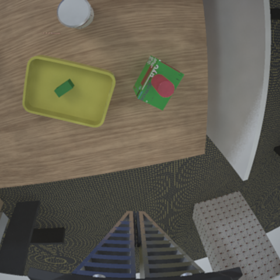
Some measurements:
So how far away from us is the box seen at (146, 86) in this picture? It's 0.448 m away.
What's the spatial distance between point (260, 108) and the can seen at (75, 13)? I'd say 0.503 m.
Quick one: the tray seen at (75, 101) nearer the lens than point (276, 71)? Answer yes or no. Yes
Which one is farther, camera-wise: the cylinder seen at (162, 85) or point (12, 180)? Point (12, 180) is further away.
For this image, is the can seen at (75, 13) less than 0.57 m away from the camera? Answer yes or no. Yes
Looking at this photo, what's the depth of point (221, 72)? 0.596 m from the camera.
